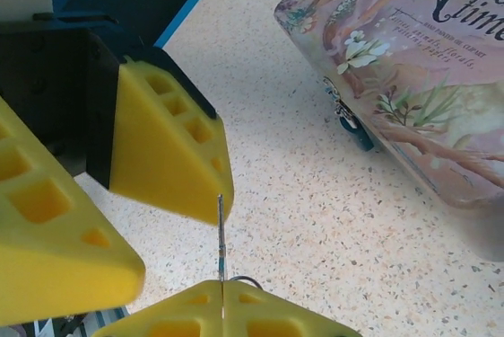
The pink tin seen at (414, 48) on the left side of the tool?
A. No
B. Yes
A. No
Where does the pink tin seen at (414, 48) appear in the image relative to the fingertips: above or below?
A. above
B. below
A. above
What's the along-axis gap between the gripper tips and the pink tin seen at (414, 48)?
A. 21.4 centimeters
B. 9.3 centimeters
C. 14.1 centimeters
C. 14.1 centimeters
